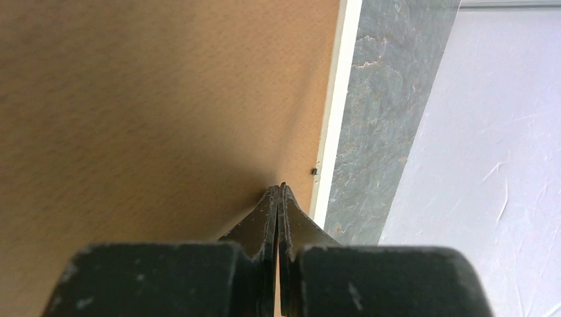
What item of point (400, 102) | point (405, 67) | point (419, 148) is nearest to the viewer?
point (405, 67)

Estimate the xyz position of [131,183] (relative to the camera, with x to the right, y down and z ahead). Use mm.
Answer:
(-46, 8, 88)

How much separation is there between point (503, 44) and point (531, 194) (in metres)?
0.268

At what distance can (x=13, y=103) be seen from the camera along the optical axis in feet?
0.200

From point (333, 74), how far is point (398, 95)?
0.238 m

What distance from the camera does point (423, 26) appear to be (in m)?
0.365

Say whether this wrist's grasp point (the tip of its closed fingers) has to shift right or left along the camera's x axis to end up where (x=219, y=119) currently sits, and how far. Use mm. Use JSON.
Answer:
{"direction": "left", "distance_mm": 21}

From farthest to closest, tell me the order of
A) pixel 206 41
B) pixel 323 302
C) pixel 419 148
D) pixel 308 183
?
1. pixel 419 148
2. pixel 308 183
3. pixel 206 41
4. pixel 323 302

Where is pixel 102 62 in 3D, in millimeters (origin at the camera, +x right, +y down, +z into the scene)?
(-45, -25, 72)

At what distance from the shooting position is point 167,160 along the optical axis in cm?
9.6

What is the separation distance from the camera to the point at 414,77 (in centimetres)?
40.3

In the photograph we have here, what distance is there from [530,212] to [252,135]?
0.539m

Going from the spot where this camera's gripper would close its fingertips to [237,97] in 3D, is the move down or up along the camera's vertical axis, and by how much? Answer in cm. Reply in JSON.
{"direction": "up", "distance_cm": 4.1}

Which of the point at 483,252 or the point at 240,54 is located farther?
the point at 483,252

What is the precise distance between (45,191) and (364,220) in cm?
38.5

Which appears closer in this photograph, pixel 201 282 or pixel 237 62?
pixel 201 282

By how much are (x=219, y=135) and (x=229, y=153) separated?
0.010 m

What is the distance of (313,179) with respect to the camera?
0.608 ft

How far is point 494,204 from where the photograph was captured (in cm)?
48.1

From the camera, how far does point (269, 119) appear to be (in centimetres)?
13.2

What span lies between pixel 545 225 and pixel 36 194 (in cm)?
61.4

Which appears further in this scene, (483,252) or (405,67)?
(483,252)

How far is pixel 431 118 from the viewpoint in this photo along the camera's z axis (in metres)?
0.548

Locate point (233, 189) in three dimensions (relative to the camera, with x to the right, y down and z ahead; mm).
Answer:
(-20, 13, 127)

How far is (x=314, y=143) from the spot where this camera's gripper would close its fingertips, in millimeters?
42

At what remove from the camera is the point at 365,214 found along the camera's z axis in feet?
1.307

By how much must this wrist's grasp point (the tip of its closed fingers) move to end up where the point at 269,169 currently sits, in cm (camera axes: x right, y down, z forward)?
(-0.3, -1.2, -0.6)
